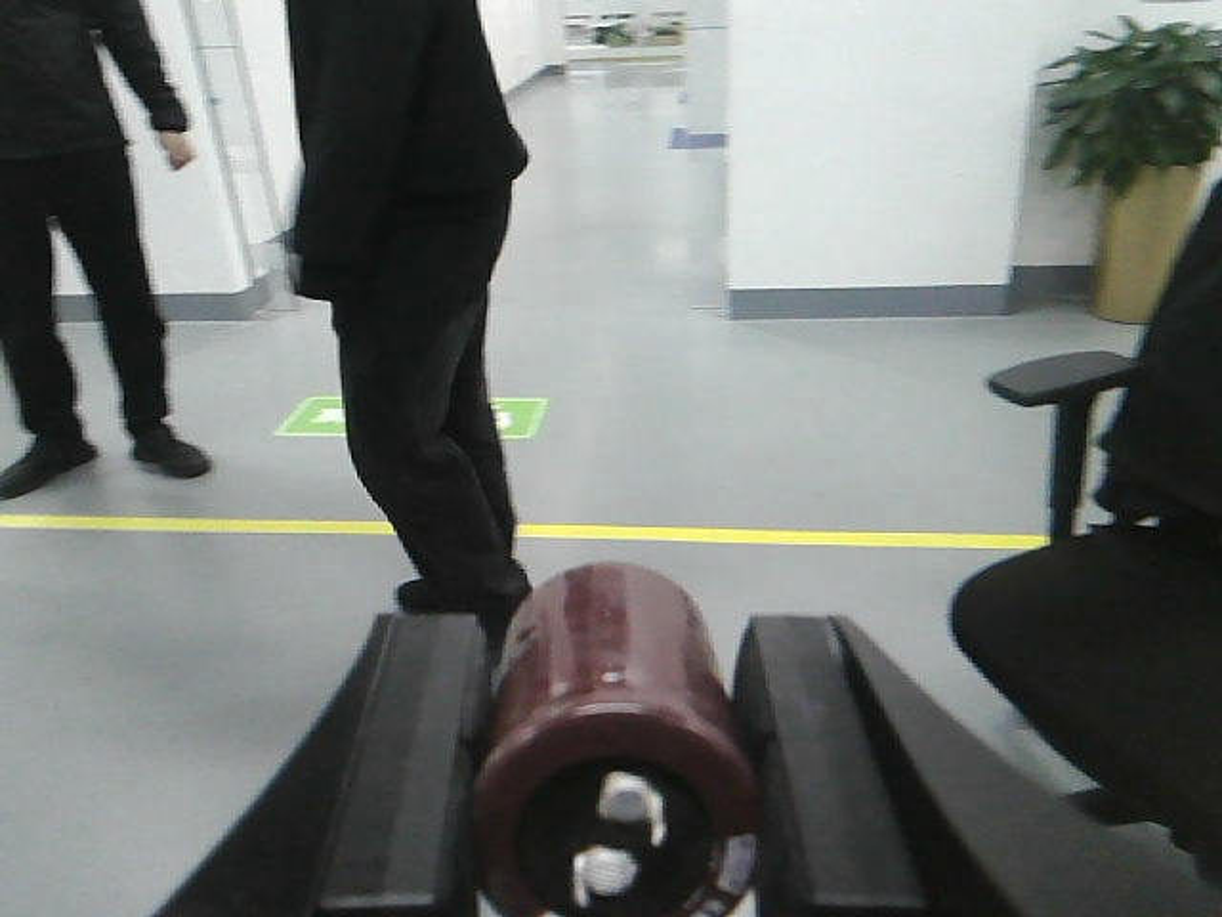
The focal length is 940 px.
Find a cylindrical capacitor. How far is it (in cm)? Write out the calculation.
Position in the image: (617, 782)
Edges: (491, 740), (736, 740)
Apparent size = 736 − 491 = 245 px
Physical size ≈ 2.4 cm
Distance from the camera = focal length × physical size ÷ apparent size = 940 × 2.4 ÷ 245 = 9.2 cm
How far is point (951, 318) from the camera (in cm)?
310.6
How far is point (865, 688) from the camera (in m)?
0.094
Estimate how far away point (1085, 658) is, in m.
1.006
